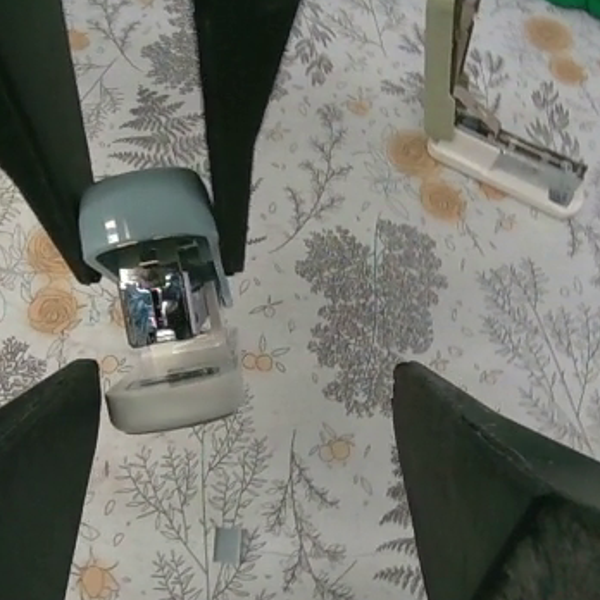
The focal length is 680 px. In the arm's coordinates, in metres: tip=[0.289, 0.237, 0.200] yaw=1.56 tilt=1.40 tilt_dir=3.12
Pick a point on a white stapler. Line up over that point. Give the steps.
White stapler: pixel (147, 223)
Where the gripper would land: (244, 379)
Error right in the image ≈ -0.022 m
Error up in the image ≈ 0.023 m
Image right, in the arm's axes = (cos(yaw), sin(yaw)) = (cos(1.56), sin(1.56)) = (0.011, 1.000)
Image up, in the arm's axes = (-sin(yaw), cos(yaw)) = (-1.000, 0.011)
Move = error right · image right + error up · image up = -0.022 · (0.011, 1.000) + 0.023 · (-1.000, 0.011) = (-0.023, -0.022) m
Target = tip + move = (0.289, 0.237) + (-0.023, -0.022) = (0.266, 0.215) m
Length of the move = √((-0.023)² + (-0.022)²) = 0.032 m
Already lined up (within 0.02 m)? 0.032 ≥ 0.02, so no
